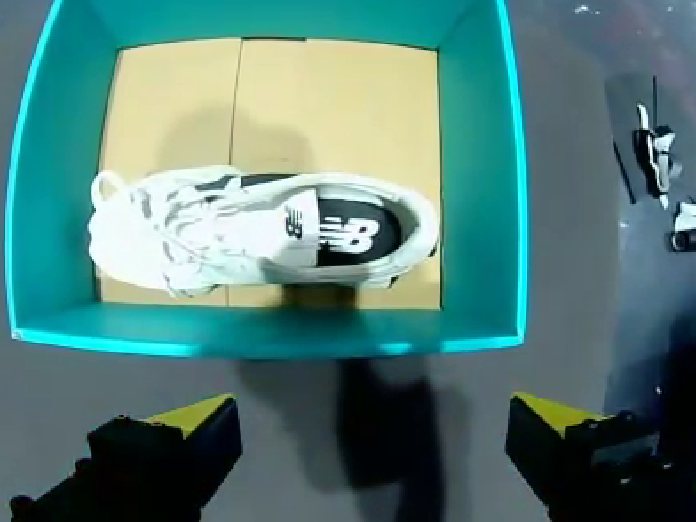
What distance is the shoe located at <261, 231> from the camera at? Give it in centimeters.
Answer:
25.0 centimeters.
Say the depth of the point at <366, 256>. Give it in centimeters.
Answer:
30.9 centimeters.
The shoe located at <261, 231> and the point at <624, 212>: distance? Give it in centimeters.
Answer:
167.9 centimeters.
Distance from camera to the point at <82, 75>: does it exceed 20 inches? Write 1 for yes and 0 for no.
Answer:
0
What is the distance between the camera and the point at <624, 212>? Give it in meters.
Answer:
1.328 meters.
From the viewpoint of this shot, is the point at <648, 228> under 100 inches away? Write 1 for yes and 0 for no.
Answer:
1
